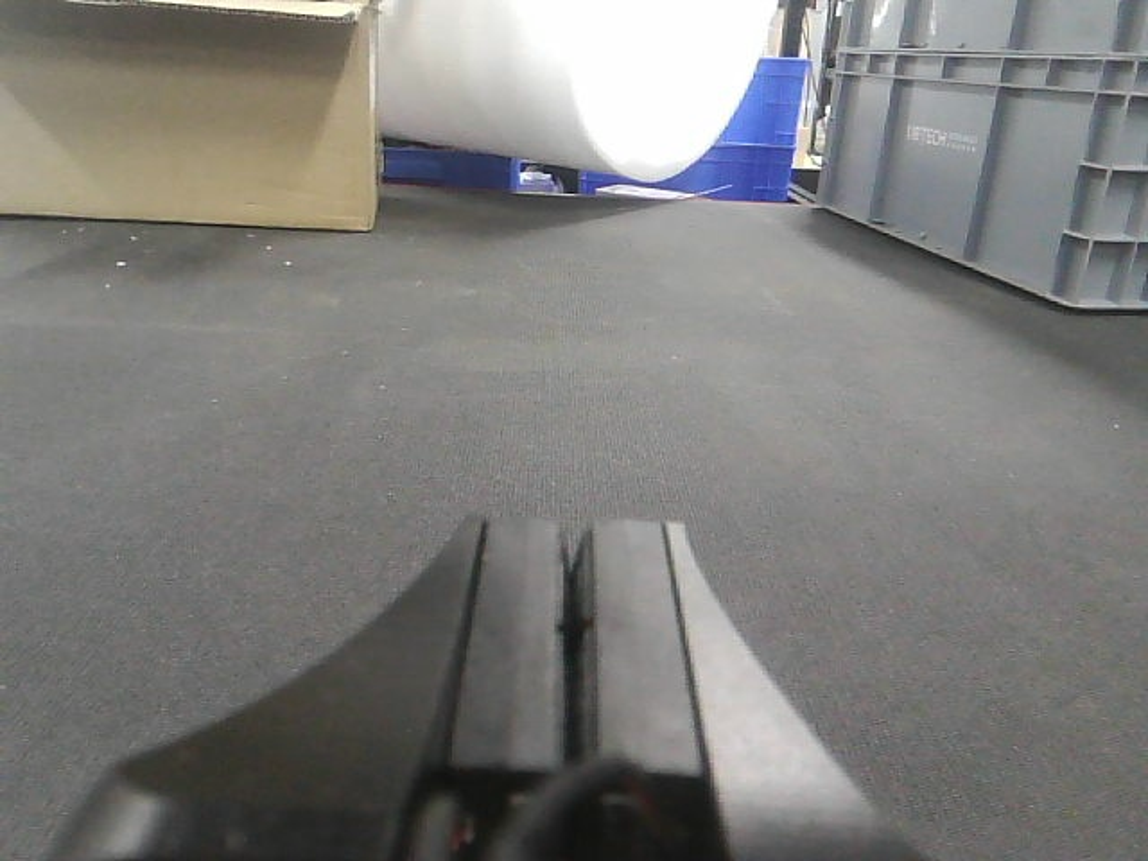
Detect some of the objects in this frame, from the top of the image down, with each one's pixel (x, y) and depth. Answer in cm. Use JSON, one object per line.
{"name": "white cylindrical roll", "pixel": [641, 90], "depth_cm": 112.2}
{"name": "cardboard box", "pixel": [216, 112], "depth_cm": 95.8}
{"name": "blue plastic crate", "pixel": [768, 113], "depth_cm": 153.6}
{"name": "blue plastic crate", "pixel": [438, 167], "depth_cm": 136.9}
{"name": "gray plastic crate", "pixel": [1030, 173], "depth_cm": 87.3}
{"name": "blue plastic crate", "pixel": [756, 173], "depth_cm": 159.3}

